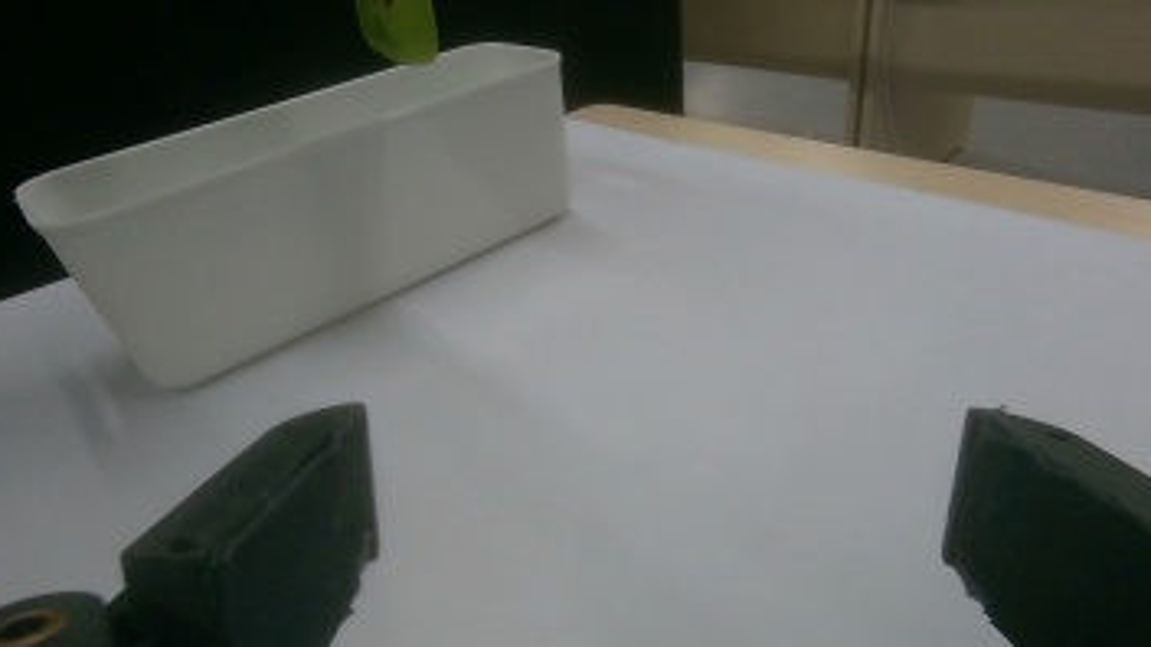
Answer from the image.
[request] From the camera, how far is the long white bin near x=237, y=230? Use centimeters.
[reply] The long white bin near x=237, y=230 sits about 32.8 centimeters away.
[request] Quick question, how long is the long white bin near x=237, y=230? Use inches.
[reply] 10.1 inches.
